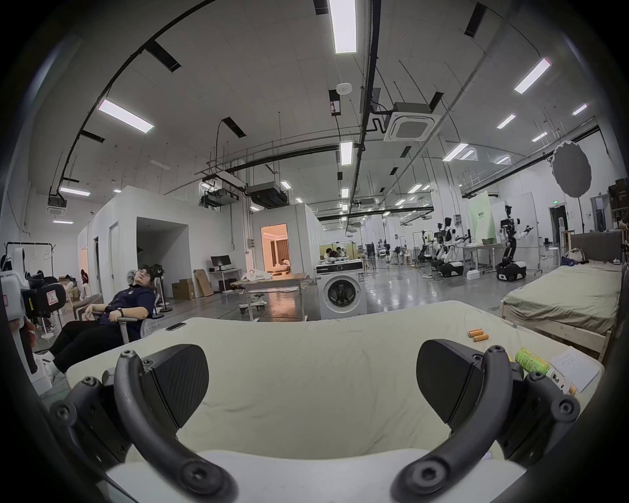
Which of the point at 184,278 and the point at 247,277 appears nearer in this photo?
the point at 247,277

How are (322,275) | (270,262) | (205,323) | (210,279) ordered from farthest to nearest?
1. (270,262)
2. (210,279)
3. (322,275)
4. (205,323)

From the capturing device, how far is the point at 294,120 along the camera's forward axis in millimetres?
5090

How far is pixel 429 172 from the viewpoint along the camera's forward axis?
6.25 metres

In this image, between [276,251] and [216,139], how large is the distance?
17.295ft

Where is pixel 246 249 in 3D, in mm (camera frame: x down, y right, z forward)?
(-91, -2693, 7018)

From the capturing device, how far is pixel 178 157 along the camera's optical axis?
18.135ft

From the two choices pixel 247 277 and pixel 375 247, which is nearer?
pixel 247 277

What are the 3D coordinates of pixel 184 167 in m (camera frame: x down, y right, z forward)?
(-3.689, -5.666, 6.262)

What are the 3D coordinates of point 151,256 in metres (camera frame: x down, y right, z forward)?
(0.172, -6.140, 5.233)

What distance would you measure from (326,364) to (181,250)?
246.55 inches

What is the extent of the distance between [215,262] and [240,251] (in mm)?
1282

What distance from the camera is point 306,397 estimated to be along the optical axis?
44.4cm

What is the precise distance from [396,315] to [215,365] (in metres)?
0.98

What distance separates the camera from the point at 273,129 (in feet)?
17.86

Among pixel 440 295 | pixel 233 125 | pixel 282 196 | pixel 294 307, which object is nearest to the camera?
pixel 440 295

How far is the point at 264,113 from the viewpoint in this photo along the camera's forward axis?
4532 mm

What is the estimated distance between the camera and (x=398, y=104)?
2565 millimetres

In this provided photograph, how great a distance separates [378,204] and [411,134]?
580.1 centimetres

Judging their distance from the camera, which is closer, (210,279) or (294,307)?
(294,307)

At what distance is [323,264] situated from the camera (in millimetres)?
2346

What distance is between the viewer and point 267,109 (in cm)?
437.2

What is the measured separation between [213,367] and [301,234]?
6.94 m
